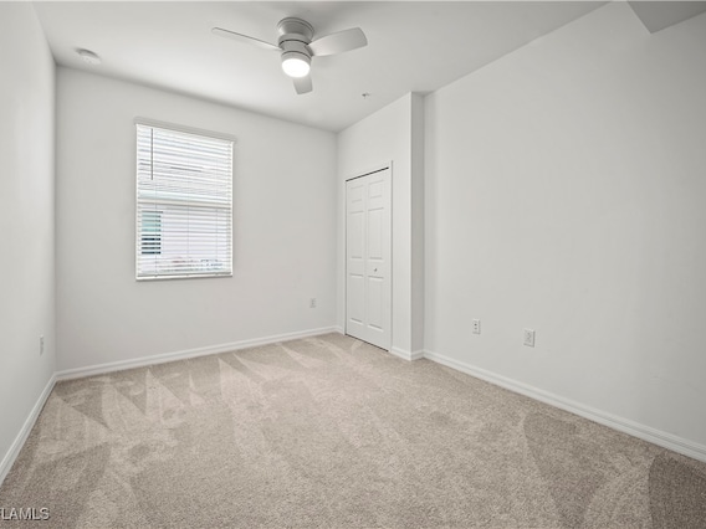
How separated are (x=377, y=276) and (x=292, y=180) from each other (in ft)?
5.09

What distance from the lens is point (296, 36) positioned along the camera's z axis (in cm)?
247

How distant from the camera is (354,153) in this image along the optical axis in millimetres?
4411

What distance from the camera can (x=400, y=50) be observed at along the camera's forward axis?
2.79 m

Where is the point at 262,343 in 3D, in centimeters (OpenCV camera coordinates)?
(-102, 90, 417)

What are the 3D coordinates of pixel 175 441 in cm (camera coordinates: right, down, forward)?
(-102, 102, 212)

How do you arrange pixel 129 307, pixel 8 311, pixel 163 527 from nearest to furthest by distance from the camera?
1. pixel 163 527
2. pixel 8 311
3. pixel 129 307

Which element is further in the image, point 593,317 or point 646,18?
point 593,317

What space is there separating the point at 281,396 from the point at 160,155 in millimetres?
2582

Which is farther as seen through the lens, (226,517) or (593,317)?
(593,317)

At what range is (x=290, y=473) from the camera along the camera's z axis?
1.80m

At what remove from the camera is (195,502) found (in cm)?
161

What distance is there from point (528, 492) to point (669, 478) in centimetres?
75

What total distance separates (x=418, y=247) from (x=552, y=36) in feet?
6.42

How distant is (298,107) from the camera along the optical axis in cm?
392

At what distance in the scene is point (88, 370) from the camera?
323 centimetres

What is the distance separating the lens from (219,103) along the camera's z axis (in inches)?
152

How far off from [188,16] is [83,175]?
5.62ft

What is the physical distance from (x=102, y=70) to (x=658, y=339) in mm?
4557

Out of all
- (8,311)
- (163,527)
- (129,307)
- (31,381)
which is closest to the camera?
(163,527)

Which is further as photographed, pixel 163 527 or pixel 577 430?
pixel 577 430

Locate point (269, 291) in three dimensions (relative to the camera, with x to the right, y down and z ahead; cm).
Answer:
(-97, 31, 425)

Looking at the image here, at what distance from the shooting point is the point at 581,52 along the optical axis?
2.39 metres
